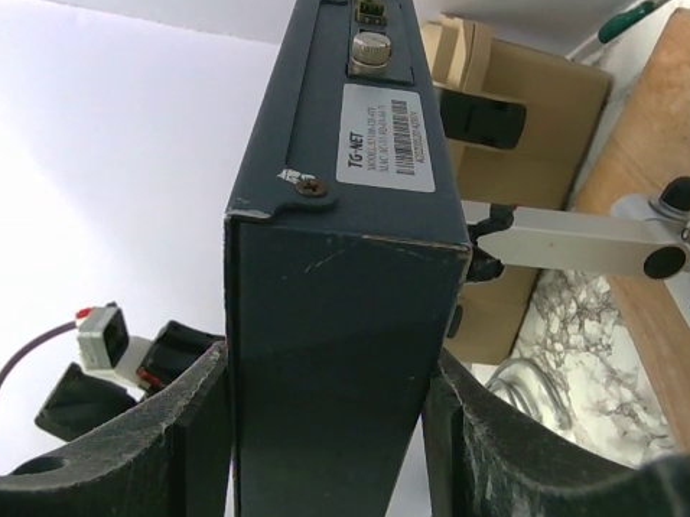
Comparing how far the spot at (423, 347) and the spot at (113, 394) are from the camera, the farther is the spot at (113, 394).
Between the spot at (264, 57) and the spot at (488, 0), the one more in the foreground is the spot at (488, 0).
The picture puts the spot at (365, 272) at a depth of 10.4 cm.
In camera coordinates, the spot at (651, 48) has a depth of 57.1 cm.
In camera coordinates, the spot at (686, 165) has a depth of 45.7 cm.
